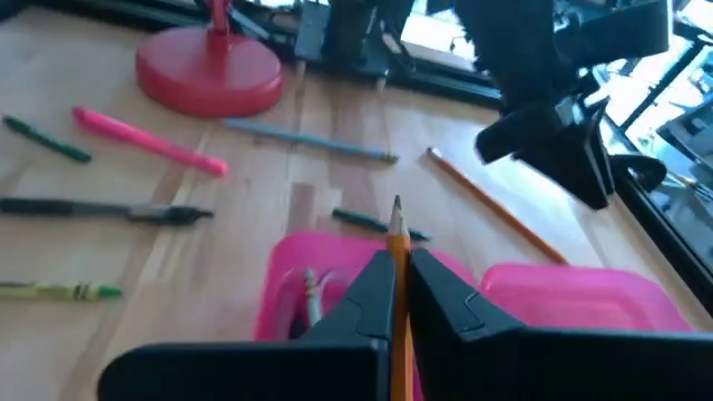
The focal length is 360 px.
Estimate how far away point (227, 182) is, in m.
0.30
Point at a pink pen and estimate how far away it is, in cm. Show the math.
Location: (97, 123)
Opposite edges: (73, 114), (225, 173)
Apparent span = sqrt((225 - 73)^2 + (173 - 114)^2) = 163 px
True span ≈ 13.5 cm
Distance = focal length * true span / apparent span = 360 * 13.5 / 163 = 29.8 cm
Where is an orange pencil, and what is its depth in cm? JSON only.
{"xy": [399, 252], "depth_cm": 9.9}
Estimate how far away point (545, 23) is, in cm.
24.4
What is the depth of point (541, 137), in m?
0.21
